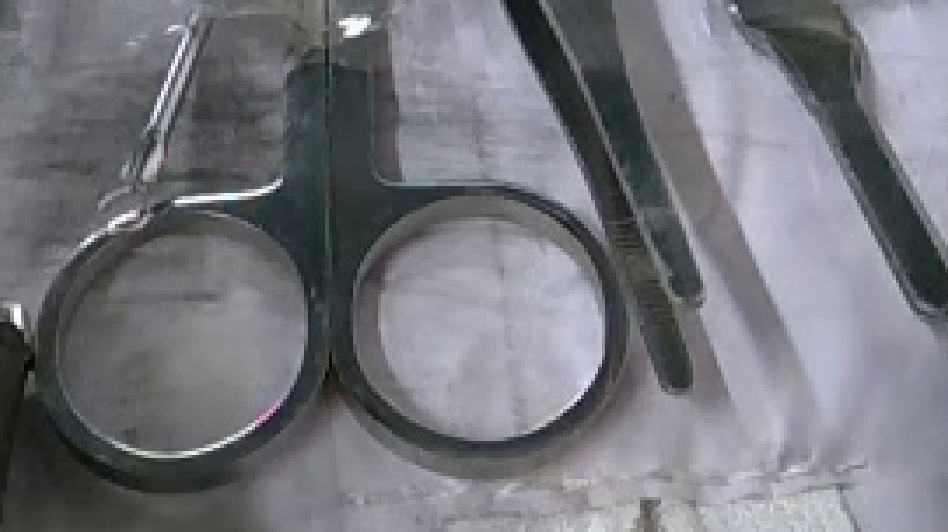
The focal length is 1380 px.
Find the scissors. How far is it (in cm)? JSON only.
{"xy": [334, 215], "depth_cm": 11.1}
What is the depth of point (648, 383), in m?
0.098
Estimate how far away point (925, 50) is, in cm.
12.0
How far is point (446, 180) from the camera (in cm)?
11.2
